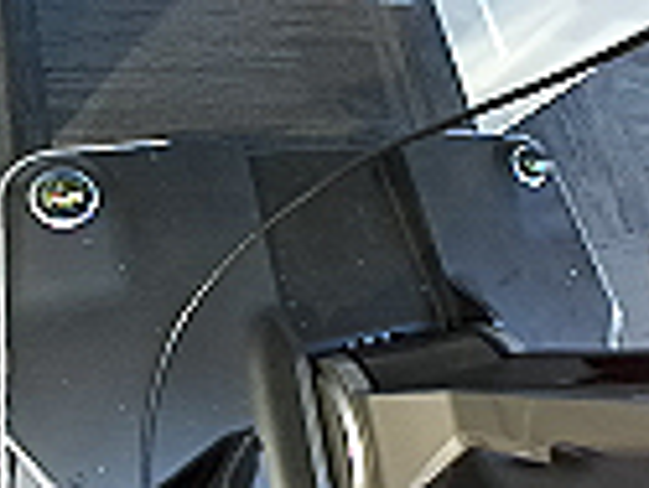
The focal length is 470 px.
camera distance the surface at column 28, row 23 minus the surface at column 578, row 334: 16.0 centimeters.
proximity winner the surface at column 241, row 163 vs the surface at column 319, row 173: The surface at column 241, row 163.
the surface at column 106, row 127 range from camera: 72.4 centimeters.
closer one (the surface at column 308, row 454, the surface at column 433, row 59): The surface at column 308, row 454.
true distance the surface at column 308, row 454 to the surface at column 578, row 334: 37.2 centimeters.
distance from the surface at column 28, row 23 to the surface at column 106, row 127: 20.0 centimeters.
